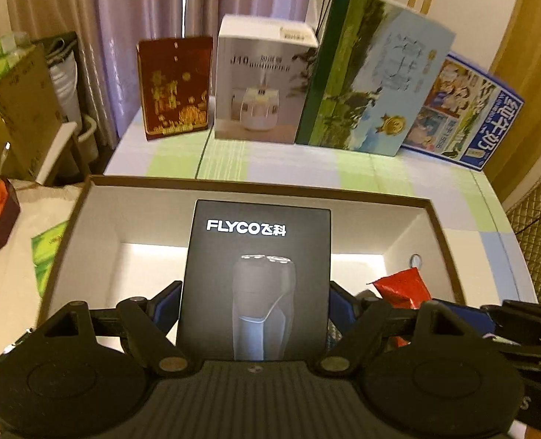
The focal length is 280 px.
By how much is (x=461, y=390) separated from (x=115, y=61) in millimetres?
1507

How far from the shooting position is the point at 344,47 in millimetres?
304

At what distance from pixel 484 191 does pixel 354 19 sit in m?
0.48

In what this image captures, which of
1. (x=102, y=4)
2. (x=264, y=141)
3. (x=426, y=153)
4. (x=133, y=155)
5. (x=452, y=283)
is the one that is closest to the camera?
(x=452, y=283)

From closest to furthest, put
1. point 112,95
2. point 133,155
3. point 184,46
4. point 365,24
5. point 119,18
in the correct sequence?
point 365,24 < point 184,46 < point 133,155 < point 119,18 < point 112,95

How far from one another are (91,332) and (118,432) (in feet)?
0.14

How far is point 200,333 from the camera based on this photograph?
0.390ft

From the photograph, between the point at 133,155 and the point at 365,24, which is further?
the point at 133,155

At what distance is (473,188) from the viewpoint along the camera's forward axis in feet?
1.58

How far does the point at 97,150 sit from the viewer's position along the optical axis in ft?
4.19

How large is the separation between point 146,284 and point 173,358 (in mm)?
245

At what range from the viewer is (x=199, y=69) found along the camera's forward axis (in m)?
0.34

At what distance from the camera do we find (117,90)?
1157 millimetres

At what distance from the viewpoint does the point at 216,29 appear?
981 mm

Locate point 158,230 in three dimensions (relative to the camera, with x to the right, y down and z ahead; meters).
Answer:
(-0.119, 0.012, 0.275)

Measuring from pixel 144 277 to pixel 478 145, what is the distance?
67.7 centimetres

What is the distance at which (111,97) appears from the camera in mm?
1174

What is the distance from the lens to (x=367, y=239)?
0.31 meters

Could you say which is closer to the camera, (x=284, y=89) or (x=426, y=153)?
(x=284, y=89)

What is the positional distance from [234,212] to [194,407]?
0.11 m

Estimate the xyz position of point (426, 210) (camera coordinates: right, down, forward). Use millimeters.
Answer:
(166, -10, 259)

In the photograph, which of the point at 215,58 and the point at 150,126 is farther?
the point at 150,126

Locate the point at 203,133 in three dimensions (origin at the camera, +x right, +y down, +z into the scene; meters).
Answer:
(-0.110, -0.144, 0.433)
